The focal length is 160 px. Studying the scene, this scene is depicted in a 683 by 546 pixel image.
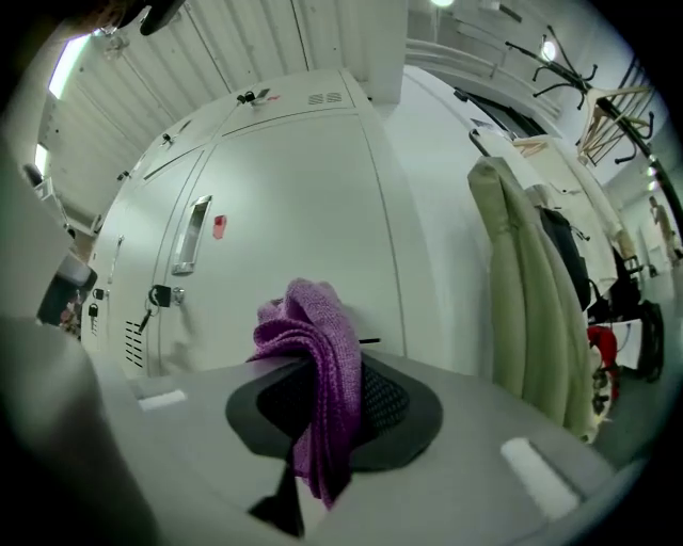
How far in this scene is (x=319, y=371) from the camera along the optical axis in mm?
82

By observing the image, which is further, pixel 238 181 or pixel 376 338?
pixel 238 181

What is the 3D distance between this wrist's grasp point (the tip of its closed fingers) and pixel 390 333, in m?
0.047

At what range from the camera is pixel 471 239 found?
591 millimetres

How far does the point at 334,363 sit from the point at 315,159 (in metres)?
0.210

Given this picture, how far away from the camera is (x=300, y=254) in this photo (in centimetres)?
14.0

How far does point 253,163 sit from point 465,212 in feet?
2.784

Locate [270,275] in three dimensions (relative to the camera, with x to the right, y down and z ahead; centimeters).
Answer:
(-6.1, 0.6, 13.6)

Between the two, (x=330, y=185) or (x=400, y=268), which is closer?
(x=400, y=268)

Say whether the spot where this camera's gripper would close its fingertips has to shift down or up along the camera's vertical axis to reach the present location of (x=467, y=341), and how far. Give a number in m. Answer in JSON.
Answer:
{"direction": "down", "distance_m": 0.216}

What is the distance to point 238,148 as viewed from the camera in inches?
7.87

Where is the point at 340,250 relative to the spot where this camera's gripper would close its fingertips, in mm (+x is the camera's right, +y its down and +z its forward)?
(8, -70, 33)

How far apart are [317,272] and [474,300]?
0.674 meters

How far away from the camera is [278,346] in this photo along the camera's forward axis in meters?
0.090

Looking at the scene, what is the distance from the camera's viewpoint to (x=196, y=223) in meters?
0.161

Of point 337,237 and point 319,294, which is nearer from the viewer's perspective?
point 319,294

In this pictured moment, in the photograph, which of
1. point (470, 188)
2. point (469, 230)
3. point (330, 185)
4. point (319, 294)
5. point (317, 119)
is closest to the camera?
point (319, 294)

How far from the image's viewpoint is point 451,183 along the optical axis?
2.242 feet

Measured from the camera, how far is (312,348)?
8.6 cm

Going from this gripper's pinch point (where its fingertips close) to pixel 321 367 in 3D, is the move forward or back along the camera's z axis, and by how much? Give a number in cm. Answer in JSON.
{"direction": "back", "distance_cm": 2.4}

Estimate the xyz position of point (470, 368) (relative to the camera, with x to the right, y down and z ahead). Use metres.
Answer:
(0.483, 0.368, 0.449)

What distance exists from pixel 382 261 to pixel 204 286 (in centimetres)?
17.6

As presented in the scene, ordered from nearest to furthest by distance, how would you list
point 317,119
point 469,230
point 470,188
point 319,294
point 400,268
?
point 319,294, point 400,268, point 317,119, point 470,188, point 469,230

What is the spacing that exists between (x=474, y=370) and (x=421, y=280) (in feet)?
2.138

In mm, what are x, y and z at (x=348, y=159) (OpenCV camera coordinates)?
(10, -131, 171)

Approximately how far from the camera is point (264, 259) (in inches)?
5.53

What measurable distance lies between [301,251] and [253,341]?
0.089 m
